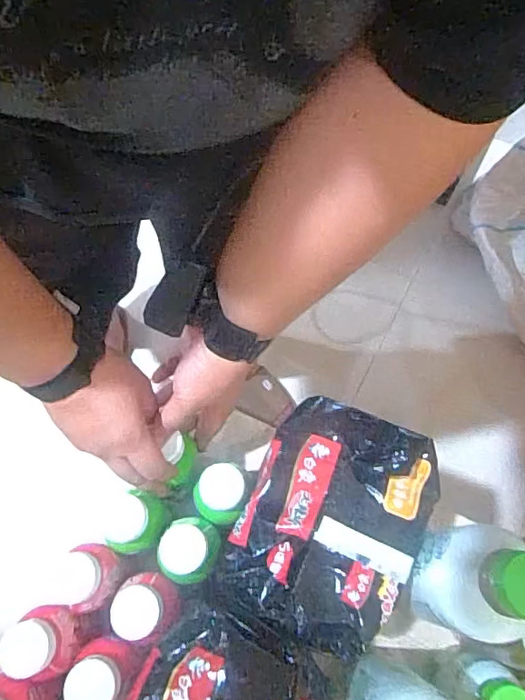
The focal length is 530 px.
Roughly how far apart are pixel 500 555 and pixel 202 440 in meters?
0.280

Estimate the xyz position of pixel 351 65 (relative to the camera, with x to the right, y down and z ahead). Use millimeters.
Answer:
(42, -135, 250)

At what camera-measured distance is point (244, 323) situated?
389mm

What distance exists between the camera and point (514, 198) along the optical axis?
1.071 m

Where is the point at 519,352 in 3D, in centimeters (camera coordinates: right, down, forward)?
(57.7, 0.5, 118.2)

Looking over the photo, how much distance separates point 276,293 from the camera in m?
0.359

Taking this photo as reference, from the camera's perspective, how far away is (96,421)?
41.4cm

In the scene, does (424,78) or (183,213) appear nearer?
(424,78)

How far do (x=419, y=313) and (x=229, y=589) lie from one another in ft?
2.936

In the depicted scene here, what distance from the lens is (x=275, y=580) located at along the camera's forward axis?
0.412 meters

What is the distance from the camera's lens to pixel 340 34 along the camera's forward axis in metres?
0.238

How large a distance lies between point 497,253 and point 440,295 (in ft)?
0.470

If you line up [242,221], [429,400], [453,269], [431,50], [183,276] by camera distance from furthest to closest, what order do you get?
[429,400], [453,269], [183,276], [242,221], [431,50]

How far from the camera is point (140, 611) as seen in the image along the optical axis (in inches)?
16.82

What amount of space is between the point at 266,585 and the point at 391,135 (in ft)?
1.091

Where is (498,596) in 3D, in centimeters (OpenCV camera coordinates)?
(15.2, 15.9, 34.0)

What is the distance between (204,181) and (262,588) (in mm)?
312

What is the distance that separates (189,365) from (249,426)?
0.201 metres

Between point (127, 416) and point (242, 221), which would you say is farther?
point (127, 416)

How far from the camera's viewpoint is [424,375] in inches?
52.54

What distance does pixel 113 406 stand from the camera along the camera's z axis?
0.412 meters

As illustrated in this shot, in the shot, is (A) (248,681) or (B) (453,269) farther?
(B) (453,269)

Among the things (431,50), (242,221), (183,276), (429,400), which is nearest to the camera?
(431,50)
